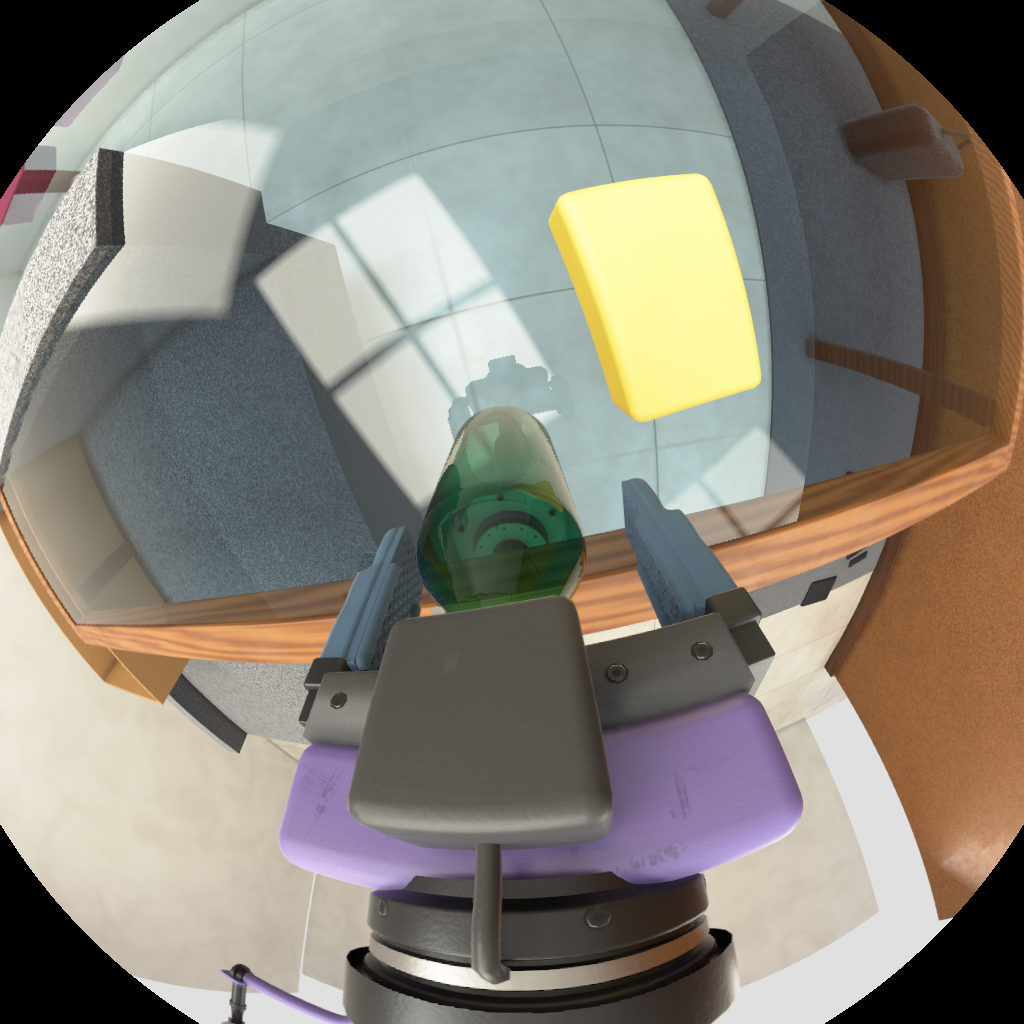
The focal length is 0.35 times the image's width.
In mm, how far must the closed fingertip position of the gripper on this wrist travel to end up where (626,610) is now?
201

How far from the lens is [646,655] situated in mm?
64

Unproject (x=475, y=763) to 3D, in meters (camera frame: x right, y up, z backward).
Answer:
(-0.004, -0.028, -0.034)

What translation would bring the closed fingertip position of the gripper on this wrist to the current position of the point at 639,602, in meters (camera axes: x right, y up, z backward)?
(0.113, -0.074, -0.148)

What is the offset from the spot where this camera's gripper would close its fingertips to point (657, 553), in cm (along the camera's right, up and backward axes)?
(4.2, -0.5, 5.3)

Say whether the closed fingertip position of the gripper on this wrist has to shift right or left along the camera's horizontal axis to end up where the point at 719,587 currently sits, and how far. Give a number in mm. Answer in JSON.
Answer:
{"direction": "right", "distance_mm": 53}

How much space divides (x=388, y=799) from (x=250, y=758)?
139.66 inches

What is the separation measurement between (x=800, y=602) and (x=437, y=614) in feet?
6.866

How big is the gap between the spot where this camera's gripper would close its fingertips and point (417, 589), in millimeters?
51

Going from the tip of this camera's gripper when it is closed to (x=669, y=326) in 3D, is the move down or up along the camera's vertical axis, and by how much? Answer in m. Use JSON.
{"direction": "up", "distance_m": 0.101}

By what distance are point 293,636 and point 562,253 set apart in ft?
1.387

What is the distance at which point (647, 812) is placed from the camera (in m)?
0.038

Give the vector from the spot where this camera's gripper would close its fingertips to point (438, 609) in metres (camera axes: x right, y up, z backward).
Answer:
(-0.015, -0.009, 0.098)

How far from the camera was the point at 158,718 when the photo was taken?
1.297 metres

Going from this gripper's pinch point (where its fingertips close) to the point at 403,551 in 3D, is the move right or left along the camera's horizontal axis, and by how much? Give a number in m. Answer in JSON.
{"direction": "left", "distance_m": 0.048}

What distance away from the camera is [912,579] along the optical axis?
106.9cm

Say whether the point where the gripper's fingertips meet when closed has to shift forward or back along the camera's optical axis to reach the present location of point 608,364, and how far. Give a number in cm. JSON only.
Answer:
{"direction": "forward", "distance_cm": 2.7}

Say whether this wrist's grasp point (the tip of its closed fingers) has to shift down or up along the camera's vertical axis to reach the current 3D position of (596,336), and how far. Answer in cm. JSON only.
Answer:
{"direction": "up", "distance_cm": 10.7}

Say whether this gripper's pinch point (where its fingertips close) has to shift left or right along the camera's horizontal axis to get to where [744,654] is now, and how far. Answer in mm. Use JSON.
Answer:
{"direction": "right", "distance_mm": 50}

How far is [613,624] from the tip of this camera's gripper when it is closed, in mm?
210
